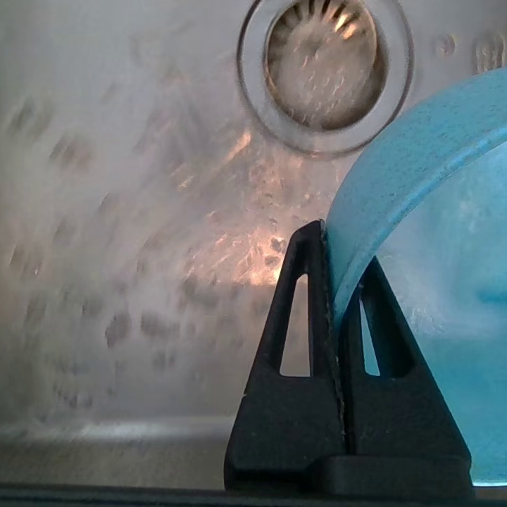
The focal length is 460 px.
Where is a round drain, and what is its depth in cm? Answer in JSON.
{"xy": [324, 48], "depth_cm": 29.7}
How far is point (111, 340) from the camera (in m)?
0.32
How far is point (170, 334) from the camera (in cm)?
32.4
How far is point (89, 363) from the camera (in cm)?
31.6
